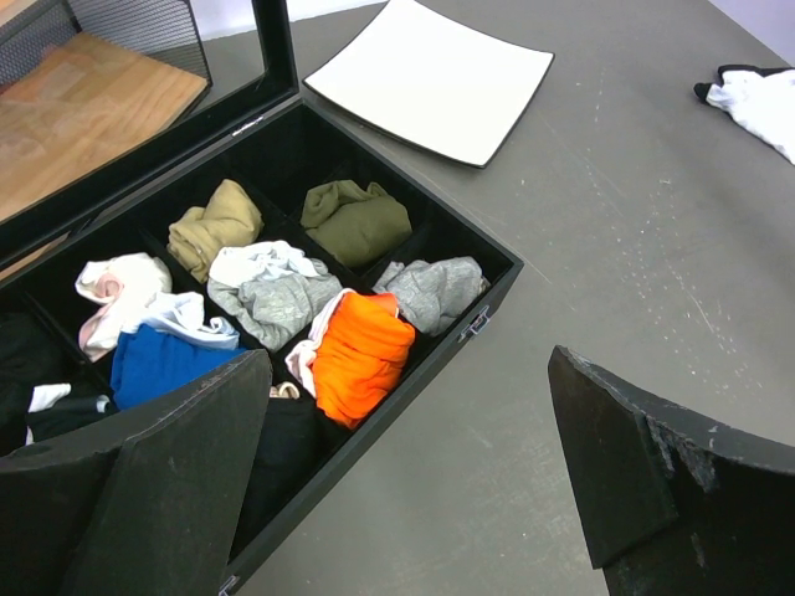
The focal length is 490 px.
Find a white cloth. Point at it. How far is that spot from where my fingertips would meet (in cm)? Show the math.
Where the fingertips would meet: at (407, 361), depth ≈ 14.9 cm
White cloth: at (266, 261), depth ≈ 35.6 cm
Ahead = object depth - fingertip depth = 35.6 - 14.9 = 20.7 cm
Right of the fingertips ≈ -10.2 cm
Down from the fingertips ≈ -4.7 cm
Distance = √(ahead² + right² + down²) = √(20.7² + (-10.2)² + (-4.7)²) = 23.6 cm
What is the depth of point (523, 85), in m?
0.548
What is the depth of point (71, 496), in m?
0.063
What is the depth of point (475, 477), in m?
0.355
